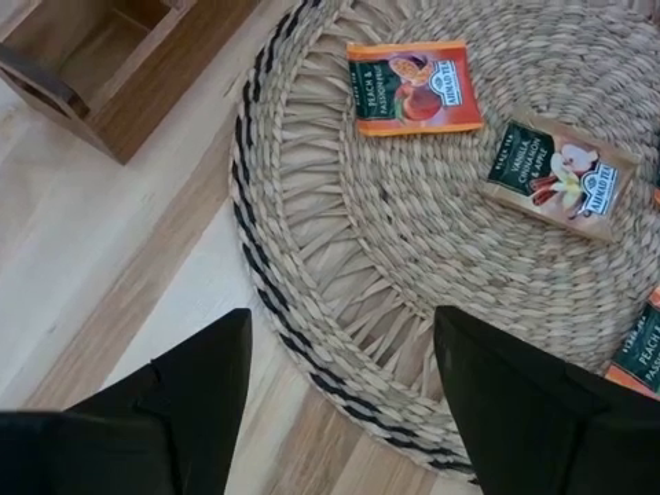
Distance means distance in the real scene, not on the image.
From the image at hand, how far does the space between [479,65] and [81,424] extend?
30.1cm

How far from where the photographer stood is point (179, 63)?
0.832ft

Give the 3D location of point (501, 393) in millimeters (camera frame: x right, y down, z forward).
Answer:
(29, 25, 78)

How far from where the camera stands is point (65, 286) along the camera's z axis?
23.8cm

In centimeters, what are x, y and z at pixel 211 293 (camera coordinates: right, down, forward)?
(-6.6, 2.5, 24.3)

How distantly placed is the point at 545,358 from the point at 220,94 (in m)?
0.250

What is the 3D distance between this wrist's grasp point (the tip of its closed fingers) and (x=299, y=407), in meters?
0.138

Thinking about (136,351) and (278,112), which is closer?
(136,351)

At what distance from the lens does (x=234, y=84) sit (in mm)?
276

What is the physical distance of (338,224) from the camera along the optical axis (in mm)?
254

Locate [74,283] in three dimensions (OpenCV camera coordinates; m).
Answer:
(-0.142, 0.020, 0.239)

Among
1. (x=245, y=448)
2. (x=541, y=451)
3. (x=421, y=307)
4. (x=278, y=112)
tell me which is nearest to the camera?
(x=541, y=451)

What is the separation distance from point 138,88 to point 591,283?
0.271m

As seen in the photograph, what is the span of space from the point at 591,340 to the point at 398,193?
13.0 centimetres

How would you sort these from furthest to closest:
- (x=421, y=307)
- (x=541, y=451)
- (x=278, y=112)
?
(x=278, y=112) → (x=421, y=307) → (x=541, y=451)

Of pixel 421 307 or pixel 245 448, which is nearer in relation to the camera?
pixel 245 448

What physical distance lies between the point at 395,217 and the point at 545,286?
91mm

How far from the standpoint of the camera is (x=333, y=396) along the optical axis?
232 mm

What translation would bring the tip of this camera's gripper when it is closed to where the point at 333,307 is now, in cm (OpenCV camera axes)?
(-0.2, 1.2, 13.2)

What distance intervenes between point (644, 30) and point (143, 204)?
1.099 ft

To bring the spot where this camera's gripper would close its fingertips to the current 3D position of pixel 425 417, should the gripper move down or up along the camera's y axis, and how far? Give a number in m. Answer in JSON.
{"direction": "down", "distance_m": 0.068}

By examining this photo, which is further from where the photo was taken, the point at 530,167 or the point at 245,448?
the point at 530,167

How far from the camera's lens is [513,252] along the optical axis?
0.842ft

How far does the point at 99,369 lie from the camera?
0.229m

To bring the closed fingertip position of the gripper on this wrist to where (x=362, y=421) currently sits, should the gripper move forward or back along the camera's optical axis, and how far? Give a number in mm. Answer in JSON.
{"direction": "forward", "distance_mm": 120}

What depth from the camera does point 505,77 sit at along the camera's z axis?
0.283m

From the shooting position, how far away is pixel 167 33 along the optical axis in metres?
0.231
